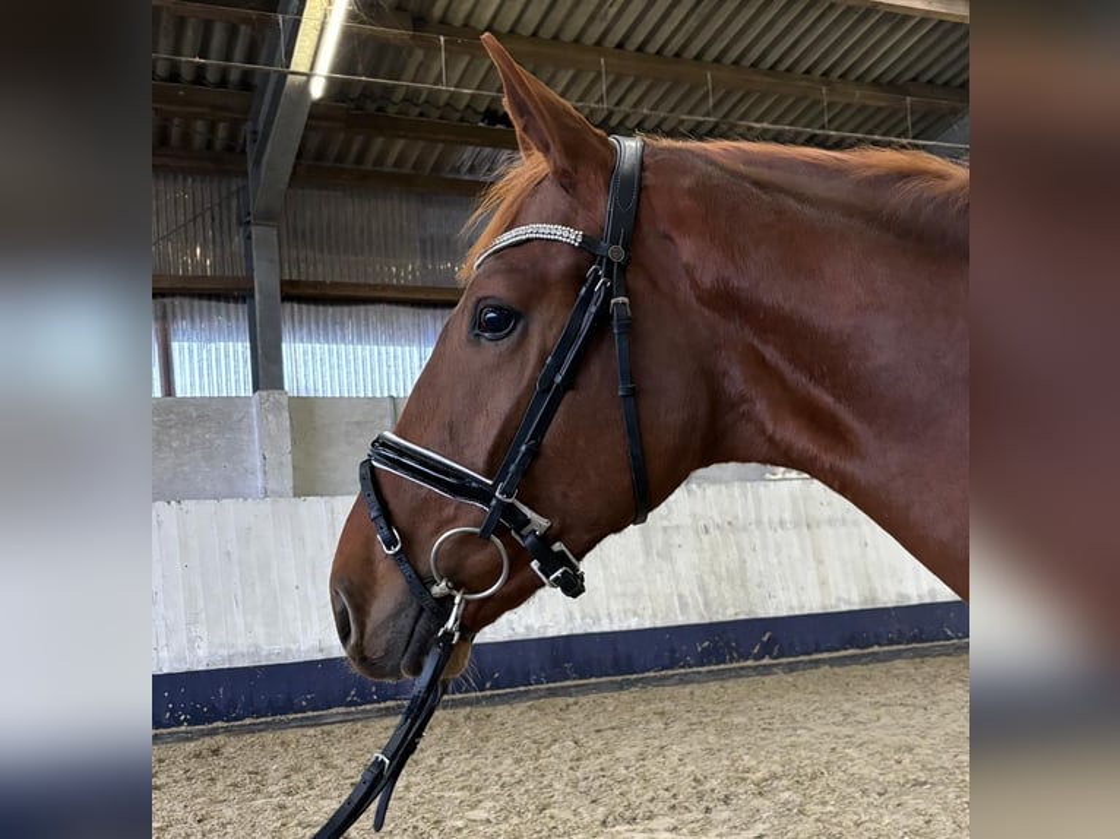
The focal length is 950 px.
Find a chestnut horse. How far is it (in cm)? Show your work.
Position in the image: (708, 351)
Endpoints: (344, 526), (967, 237)
Size in the image = √((967 − 344)² + (526 − 237)²) = 687 px
Physical size ≈ 76.0 cm
Distance from the camera = focal length × physical size / size in the image = 950 × 76.0 / 687 = 105.1 cm
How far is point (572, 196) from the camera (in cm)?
106.9
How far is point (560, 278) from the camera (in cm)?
105.0
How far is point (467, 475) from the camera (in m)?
1.054
